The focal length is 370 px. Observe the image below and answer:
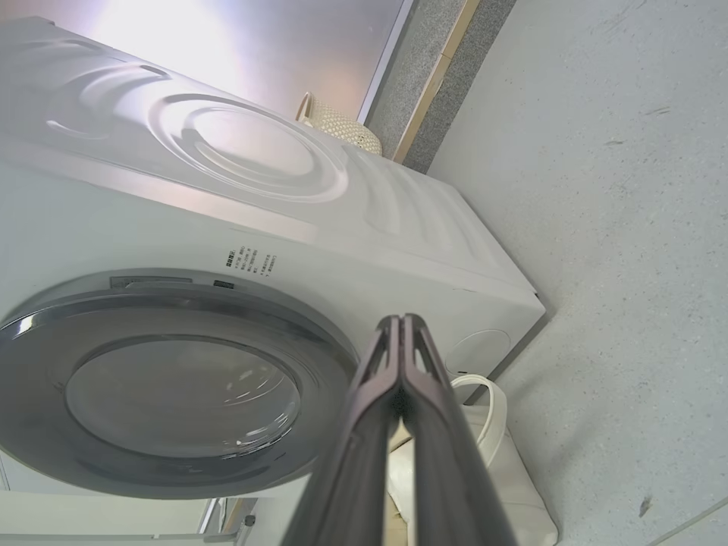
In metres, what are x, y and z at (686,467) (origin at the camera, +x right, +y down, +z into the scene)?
(0.343, 0.209, 0.358)

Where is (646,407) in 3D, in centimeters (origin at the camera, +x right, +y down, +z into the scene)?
(33.5, 16.1, 41.1)

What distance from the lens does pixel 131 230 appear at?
0.38m

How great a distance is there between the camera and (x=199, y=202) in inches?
15.39

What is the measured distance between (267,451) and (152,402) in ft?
0.62

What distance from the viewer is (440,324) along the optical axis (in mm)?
532

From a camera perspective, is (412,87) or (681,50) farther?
(412,87)

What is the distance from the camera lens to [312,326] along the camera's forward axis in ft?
1.44

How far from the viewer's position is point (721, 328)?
1.175ft

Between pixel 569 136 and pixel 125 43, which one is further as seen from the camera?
pixel 125 43

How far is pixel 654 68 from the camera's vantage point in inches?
19.66

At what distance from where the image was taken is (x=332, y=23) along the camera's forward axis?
44.32 inches

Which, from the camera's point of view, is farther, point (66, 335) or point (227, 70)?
point (227, 70)

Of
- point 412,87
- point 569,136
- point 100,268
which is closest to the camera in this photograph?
point 100,268

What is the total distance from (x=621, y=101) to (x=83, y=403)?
910mm

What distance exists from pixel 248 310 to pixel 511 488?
41.1cm

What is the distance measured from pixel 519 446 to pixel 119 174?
2.074 ft

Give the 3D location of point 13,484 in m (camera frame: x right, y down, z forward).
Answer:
(-0.529, 0.320, 0.585)

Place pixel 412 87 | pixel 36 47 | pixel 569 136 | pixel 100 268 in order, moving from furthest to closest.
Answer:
pixel 412 87
pixel 569 136
pixel 36 47
pixel 100 268

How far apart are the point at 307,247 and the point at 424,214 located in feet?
0.93

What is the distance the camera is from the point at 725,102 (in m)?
0.40

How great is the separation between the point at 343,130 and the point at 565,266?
0.69m

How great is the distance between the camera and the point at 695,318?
384 millimetres
